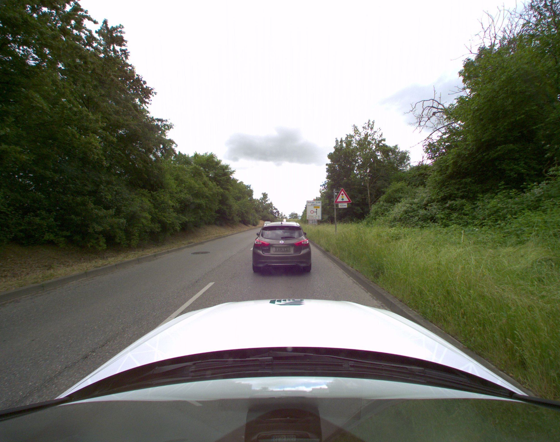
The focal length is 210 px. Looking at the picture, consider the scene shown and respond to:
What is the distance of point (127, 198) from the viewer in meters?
9.57

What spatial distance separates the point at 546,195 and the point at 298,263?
9739 mm

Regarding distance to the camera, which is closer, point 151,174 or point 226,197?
point 151,174

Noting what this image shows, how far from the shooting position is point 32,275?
5455 millimetres

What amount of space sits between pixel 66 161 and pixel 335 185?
2848 centimetres

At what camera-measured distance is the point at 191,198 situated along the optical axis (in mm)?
14086

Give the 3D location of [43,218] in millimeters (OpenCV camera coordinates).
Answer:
(-7609, -37, 6626)

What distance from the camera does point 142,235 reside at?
33.2 ft

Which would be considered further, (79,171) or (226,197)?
(226,197)

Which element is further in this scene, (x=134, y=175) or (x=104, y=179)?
(x=134, y=175)

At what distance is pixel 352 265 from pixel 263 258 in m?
2.69

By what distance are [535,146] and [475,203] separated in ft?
11.3

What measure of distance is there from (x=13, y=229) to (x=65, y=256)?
5.03 feet

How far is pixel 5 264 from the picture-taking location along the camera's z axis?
5604 millimetres

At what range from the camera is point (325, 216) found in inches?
1589

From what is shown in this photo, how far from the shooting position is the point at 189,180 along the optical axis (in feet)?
50.4

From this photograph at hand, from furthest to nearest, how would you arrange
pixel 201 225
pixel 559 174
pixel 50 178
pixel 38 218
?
1. pixel 201 225
2. pixel 559 174
3. pixel 50 178
4. pixel 38 218

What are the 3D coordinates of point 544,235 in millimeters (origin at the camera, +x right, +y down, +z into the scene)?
(6815, 408, 5479)

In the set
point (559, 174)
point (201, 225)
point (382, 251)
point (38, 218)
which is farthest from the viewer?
point (201, 225)

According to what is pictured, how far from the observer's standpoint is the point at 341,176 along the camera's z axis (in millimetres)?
34414

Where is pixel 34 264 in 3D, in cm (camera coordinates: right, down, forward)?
(-728, 130, 610)

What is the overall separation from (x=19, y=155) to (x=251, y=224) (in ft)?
125

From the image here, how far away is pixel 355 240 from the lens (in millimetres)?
6790
